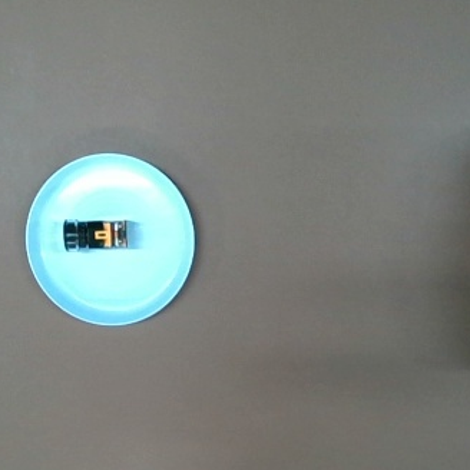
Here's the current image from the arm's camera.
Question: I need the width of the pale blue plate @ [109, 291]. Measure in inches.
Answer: Something like 7.3 in.

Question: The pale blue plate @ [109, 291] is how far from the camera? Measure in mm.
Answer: 623 mm from the camera.

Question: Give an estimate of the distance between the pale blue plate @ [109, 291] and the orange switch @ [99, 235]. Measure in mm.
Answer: 70 mm

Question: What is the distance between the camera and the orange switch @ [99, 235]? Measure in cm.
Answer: 58.1 cm or so.

